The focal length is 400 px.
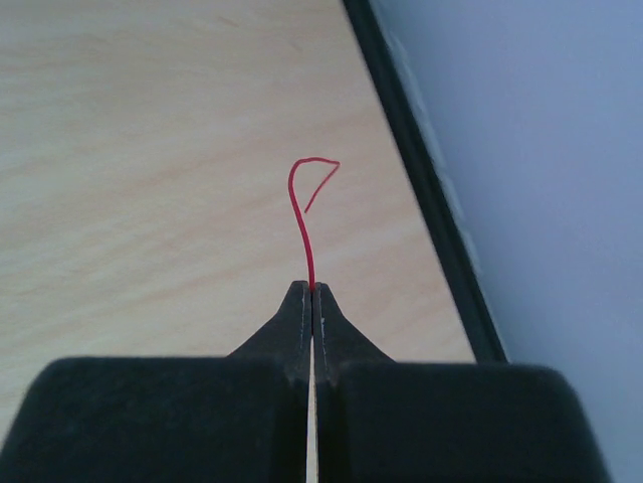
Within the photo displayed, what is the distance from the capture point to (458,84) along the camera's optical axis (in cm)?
39.0

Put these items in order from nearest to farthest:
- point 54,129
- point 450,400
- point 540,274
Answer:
1. point 450,400
2. point 54,129
3. point 540,274

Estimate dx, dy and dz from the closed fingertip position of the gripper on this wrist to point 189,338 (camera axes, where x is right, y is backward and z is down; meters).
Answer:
(-0.102, -0.166, 0.058)

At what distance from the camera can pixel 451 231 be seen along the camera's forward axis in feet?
1.49

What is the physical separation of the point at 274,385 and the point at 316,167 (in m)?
0.33

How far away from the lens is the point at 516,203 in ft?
1.25

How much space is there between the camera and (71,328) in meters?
0.29

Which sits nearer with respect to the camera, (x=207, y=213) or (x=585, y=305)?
(x=207, y=213)

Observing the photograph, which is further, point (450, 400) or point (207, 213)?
point (207, 213)

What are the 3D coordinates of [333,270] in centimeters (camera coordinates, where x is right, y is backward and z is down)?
(0.8, -36.0, 2.4)

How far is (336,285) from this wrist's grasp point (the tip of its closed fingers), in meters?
0.21

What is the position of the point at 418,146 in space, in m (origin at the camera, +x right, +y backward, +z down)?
(0.103, -0.430, -0.106)

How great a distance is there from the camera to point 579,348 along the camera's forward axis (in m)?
0.38

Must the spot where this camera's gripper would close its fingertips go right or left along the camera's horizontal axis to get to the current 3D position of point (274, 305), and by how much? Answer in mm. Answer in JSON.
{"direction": "left", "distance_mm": 37}

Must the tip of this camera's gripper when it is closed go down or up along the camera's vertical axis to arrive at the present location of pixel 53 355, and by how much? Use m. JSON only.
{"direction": "down", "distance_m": 0.063}

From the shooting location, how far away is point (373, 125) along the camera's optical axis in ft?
1.26

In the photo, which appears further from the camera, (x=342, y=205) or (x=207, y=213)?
(x=342, y=205)

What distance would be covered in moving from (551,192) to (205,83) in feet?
1.03

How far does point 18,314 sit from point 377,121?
1.107 feet

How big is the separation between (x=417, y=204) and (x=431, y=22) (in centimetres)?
18.2

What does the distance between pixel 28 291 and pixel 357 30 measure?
1.207 feet

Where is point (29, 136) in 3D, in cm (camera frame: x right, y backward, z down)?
(-21.8, -28.9, -8.0)

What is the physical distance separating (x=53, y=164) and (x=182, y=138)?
95 mm

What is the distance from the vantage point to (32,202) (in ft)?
0.94

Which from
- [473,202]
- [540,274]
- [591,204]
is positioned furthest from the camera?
[473,202]

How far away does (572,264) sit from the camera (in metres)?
0.35

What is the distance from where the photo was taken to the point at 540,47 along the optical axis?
0.30 metres
